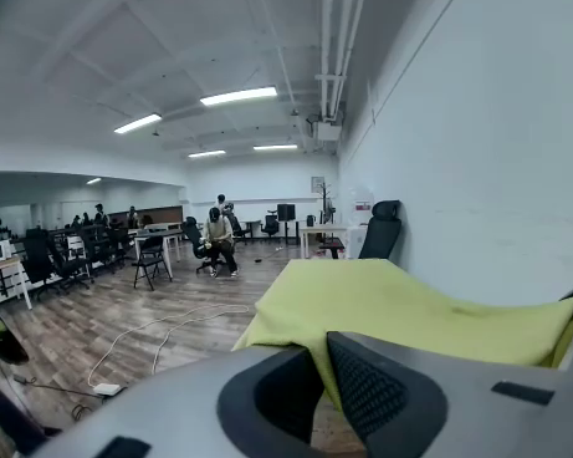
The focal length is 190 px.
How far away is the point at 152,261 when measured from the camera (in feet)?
8.814

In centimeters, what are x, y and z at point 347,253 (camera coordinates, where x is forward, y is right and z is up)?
(224.0, 76.0, -30.5)

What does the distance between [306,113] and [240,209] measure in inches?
135.24

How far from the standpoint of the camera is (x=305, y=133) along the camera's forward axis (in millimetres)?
4860

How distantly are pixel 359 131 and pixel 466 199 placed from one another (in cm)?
255.6

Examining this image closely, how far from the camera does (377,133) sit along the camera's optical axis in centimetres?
182.2

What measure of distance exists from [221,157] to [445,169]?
6313mm

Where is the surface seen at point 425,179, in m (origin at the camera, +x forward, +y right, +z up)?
(0.922, 0.828, 0.319)

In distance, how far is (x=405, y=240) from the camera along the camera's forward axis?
3.945 feet

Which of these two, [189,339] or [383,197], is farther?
[383,197]

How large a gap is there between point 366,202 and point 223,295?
218.3 centimetres

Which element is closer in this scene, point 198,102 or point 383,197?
point 383,197

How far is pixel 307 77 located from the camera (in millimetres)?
2993

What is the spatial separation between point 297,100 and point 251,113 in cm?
135.0

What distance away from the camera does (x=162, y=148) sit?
5.611m

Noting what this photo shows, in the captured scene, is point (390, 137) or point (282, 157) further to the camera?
point (282, 157)

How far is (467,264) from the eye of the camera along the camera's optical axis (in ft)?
1.810

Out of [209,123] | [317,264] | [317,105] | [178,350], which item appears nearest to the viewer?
[317,264]

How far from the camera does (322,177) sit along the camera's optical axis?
5.376m

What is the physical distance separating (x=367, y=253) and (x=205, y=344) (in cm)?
162.1

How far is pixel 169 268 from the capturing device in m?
3.057

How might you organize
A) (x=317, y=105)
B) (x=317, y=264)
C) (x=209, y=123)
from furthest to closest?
(x=209, y=123) > (x=317, y=105) > (x=317, y=264)

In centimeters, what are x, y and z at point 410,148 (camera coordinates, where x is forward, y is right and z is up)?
(109.3, 85.6, 59.7)
